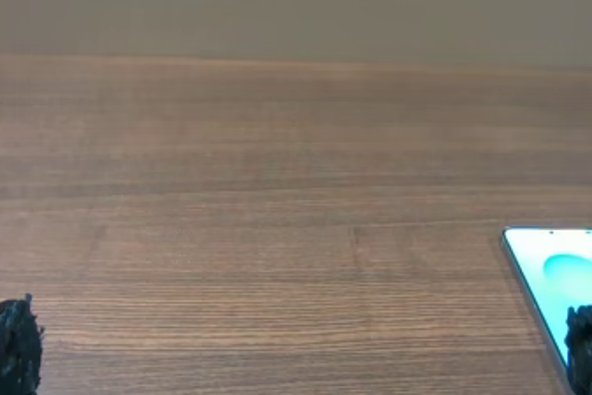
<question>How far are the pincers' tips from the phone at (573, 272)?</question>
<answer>310 millimeters.</answer>
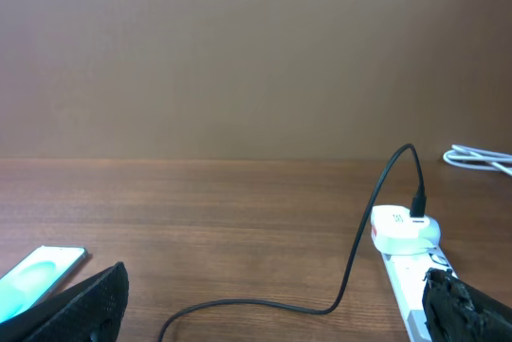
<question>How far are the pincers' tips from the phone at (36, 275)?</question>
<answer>374 millimeters.</answer>
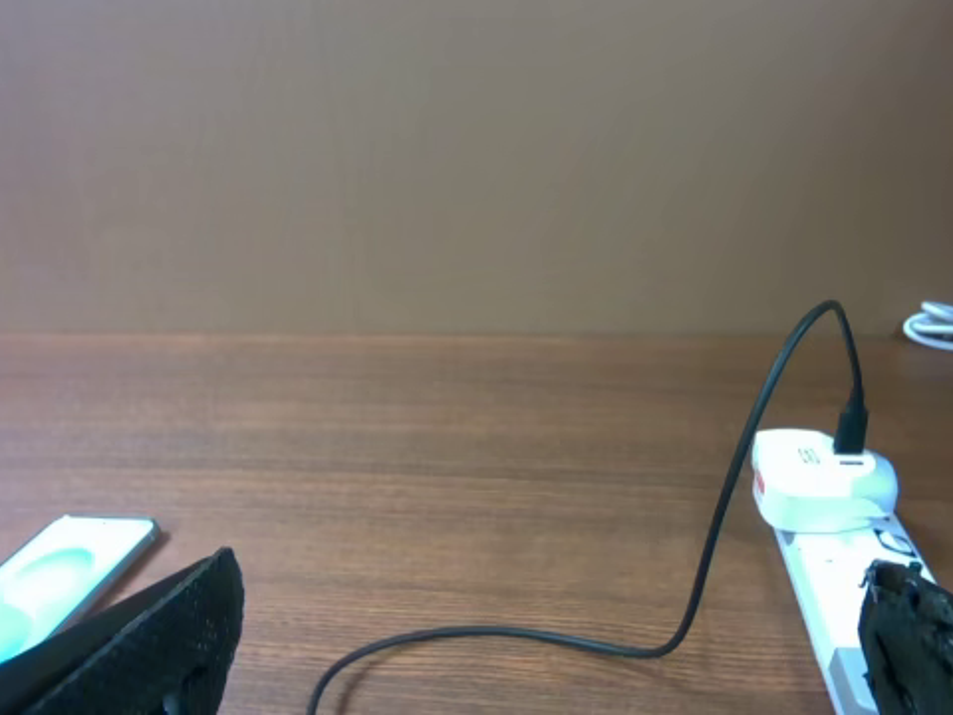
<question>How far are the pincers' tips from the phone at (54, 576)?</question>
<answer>375 millimeters.</answer>
